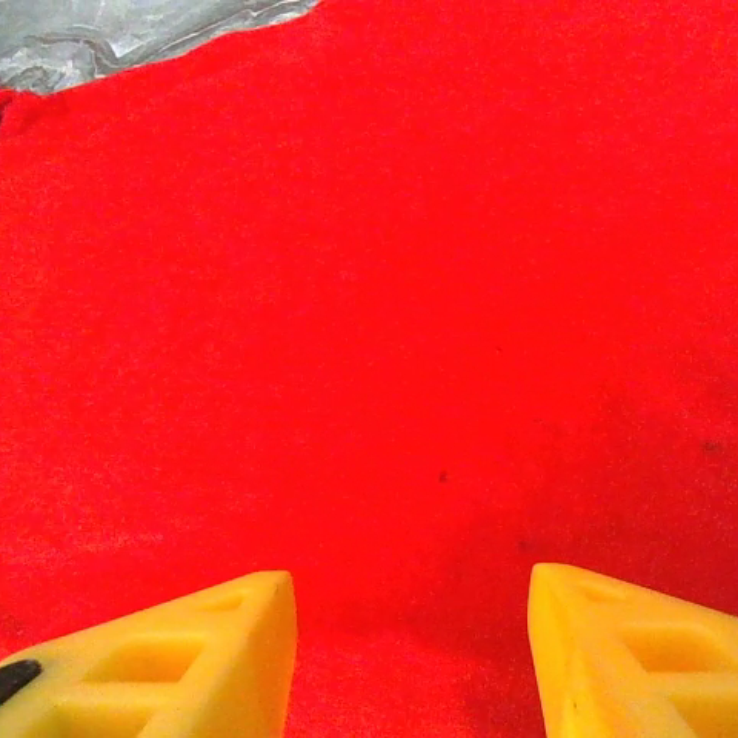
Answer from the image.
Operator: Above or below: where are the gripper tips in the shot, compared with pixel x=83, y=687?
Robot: above
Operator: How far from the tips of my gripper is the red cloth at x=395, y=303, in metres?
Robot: 0.099
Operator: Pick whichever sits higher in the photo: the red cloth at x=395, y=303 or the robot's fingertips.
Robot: the red cloth at x=395, y=303
